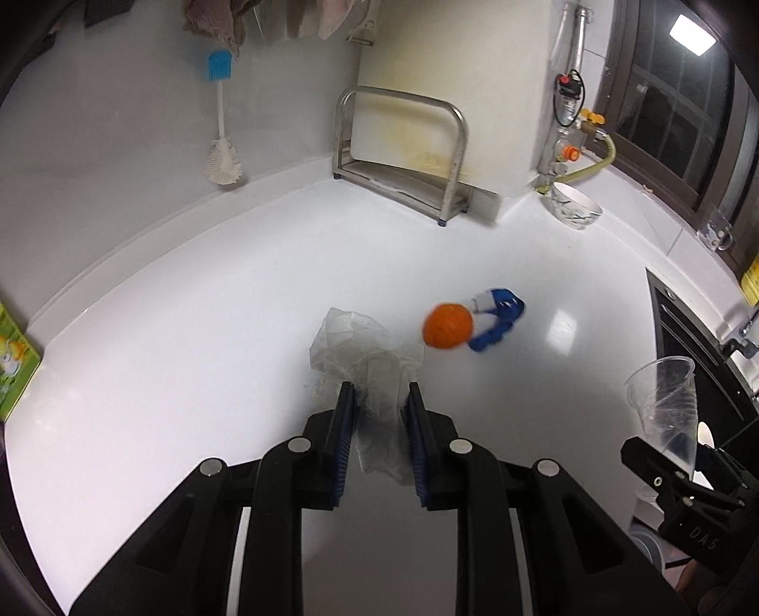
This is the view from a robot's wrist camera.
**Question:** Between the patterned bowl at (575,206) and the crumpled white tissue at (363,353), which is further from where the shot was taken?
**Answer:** the patterned bowl

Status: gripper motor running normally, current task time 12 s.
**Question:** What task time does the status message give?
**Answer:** 12 s

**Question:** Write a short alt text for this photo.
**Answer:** Black gripper jaws hold a crumpled, whitish, see-through piece of material above a white counter.

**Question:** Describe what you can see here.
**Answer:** A white countertop with a metal rack, a patterned bowl, a round orange object and something blue and white, with black gripper jaws holding crumpled whitish material in front.

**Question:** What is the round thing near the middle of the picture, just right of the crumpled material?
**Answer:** A round orange object

